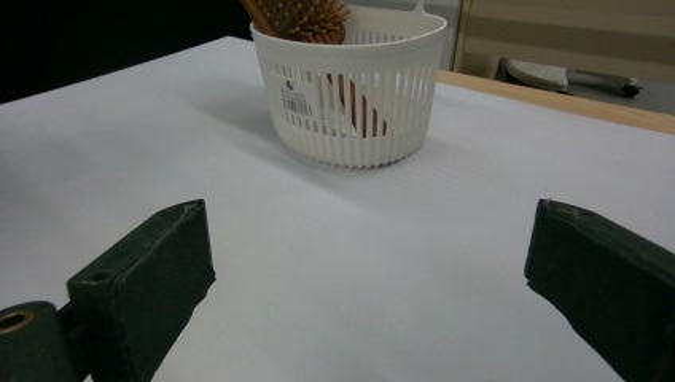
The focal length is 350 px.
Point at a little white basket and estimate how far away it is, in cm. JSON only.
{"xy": [378, 69], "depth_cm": 23.3}
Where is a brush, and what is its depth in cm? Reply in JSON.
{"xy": [296, 19], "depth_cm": 28.4}
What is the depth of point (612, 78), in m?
1.712
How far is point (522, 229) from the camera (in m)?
0.227
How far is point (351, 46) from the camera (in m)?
0.222
